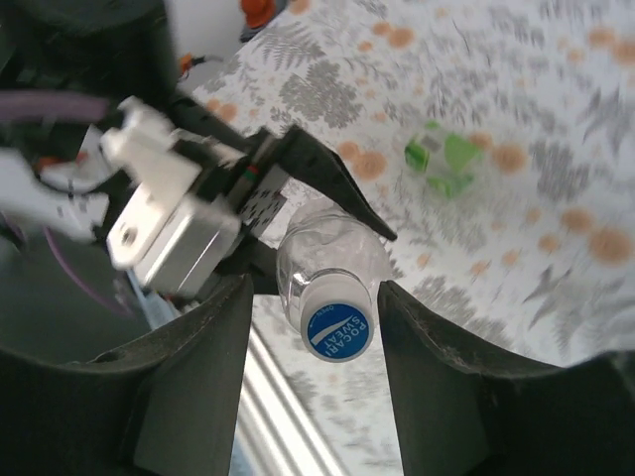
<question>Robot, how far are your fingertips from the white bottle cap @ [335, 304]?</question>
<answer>0.5in.</answer>
